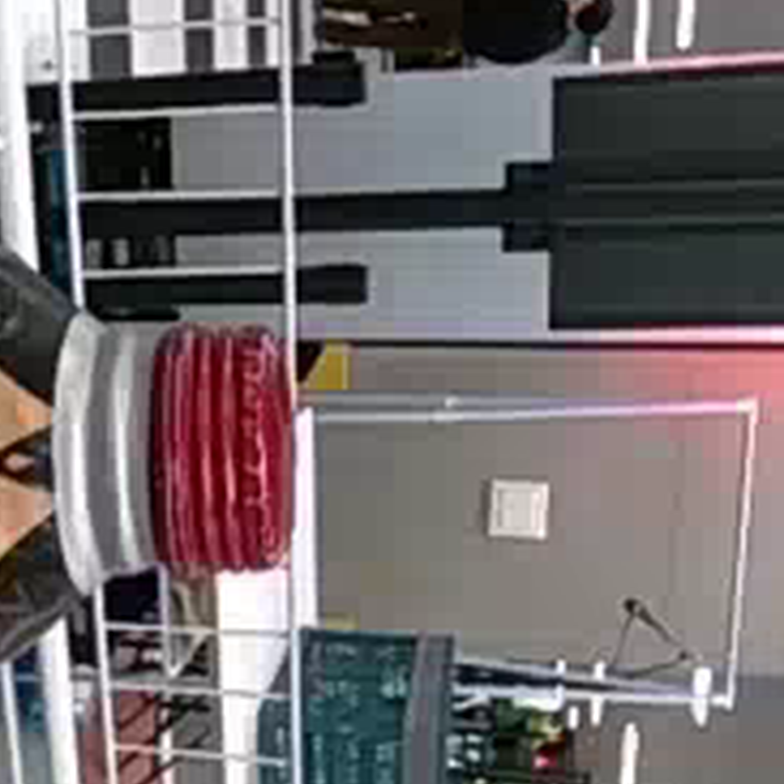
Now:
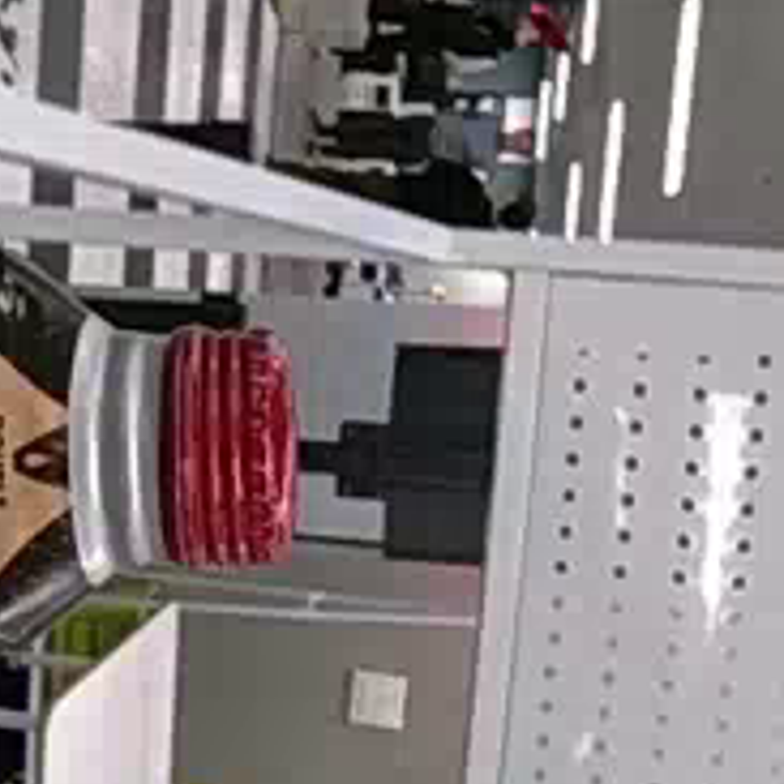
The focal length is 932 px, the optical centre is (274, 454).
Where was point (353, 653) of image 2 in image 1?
[490, 461]
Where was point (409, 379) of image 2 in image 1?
[566, 115]
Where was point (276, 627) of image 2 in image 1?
[412, 439]
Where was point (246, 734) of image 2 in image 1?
[379, 558]
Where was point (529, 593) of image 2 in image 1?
out of view
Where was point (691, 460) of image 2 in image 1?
out of view
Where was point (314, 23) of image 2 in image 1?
out of view
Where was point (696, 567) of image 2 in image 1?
out of view
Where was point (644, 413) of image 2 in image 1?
out of view
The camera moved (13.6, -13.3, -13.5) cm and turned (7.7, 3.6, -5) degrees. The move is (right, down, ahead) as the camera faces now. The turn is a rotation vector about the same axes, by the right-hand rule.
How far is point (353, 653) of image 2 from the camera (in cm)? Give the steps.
Match in image 1: (490, 461)
Lens distortion: small
Without the rotation = (490, 461) rotated by (-7.7, -3.6, 5) degrees = (424, 602)
Disparity in x = 424 - 353 = 71 px
Pixels from centre = 424 - 274 = 150 px
Depth = (focal length * move right - pixels from centre * move ahead) / disparity = (932 * 13.6 - 150 * (-13.5)) / 71 = (12675.2 - (-2025)) / 71 = 14700.2 / 71 = 207.0 cm
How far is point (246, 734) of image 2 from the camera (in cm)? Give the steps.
Match in image 1: (379, 558)
Lens distortion: small
Without the rotation = (379, 558) rotated by (-7.7, -3.6, 5) degrees = (307, 693)
Disparity in x = 307 - 246 = 61 px
Pixels from centre = 307 - 274 = 33 px
Depth = (focal length * move right - pixels from centre * move ahead) / disparity = (932 * 13.6 - 33 * (-13.5)) / 61 = (12675.2 - (-445.5)) / 61 = 13120.7 / 61 = 215.1 cm
